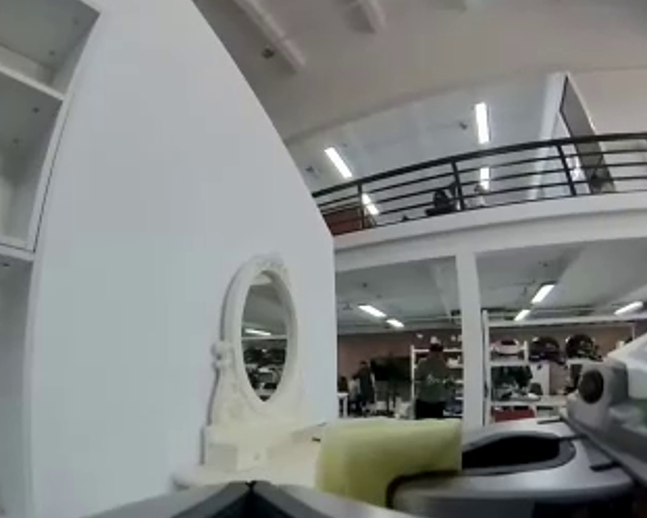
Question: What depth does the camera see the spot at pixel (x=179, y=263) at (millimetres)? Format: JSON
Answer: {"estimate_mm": 970}

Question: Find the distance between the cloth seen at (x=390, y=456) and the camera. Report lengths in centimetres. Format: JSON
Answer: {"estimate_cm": 12.4}

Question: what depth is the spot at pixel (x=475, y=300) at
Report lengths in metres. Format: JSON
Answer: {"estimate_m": 3.463}

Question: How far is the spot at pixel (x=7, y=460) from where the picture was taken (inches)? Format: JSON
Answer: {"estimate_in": 11.6}

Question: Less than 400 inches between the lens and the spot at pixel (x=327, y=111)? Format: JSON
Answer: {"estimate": true}

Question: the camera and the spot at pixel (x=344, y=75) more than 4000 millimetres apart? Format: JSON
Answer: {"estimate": true}

